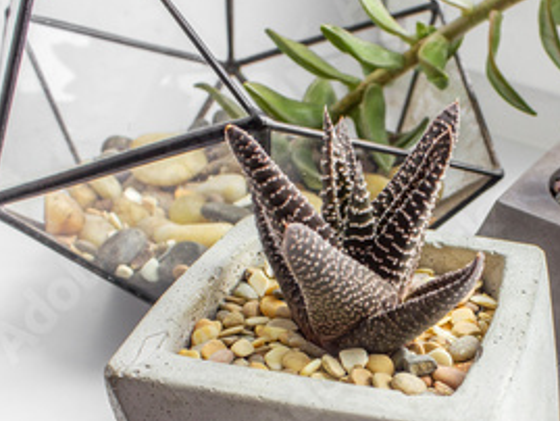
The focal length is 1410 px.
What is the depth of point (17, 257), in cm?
51.7
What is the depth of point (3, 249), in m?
0.522
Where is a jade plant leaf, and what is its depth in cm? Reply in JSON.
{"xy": [496, 71], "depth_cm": 44.5}
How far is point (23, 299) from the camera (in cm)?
48.9
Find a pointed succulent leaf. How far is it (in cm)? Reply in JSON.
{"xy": [415, 311], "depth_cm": 33.9}
